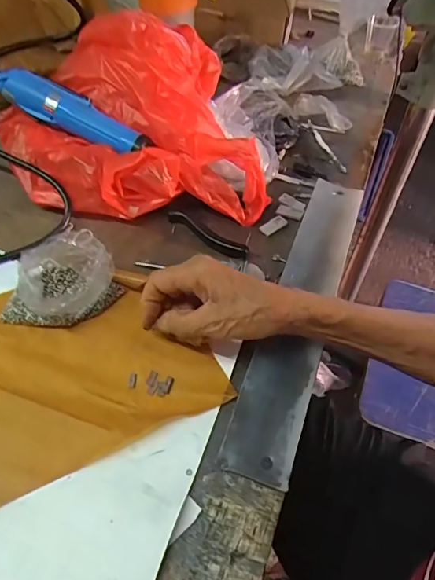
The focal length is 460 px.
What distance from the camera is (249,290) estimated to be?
1.068 ft

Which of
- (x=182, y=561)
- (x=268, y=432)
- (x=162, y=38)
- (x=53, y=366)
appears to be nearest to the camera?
(x=182, y=561)

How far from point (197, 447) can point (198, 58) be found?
41.9 cm

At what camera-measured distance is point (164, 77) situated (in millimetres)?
468

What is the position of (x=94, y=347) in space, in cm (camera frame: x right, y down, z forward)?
(-10.2, 4.8, 37.6)

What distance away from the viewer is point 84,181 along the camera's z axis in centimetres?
45.8

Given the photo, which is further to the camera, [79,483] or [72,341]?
[72,341]

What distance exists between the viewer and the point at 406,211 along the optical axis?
162.0cm

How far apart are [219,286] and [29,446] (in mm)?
173

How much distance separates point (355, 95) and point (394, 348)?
46.5 centimetres

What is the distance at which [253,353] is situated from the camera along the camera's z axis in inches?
14.51

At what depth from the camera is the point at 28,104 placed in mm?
486

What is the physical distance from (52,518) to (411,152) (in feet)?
2.253

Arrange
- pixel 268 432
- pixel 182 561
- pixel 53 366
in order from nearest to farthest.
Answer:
1. pixel 182 561
2. pixel 268 432
3. pixel 53 366

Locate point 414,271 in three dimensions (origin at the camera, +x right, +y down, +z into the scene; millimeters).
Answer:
(597, -56, 1384)

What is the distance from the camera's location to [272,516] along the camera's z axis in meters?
0.298

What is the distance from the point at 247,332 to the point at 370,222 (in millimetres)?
568

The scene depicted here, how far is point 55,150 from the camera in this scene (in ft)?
1.545

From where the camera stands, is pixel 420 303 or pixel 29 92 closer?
pixel 29 92

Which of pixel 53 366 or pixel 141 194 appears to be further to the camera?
pixel 141 194

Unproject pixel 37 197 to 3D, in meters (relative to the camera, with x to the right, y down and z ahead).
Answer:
(-0.187, -0.096, 0.475)

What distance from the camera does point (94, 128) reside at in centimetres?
47.9

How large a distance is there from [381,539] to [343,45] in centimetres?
65.0
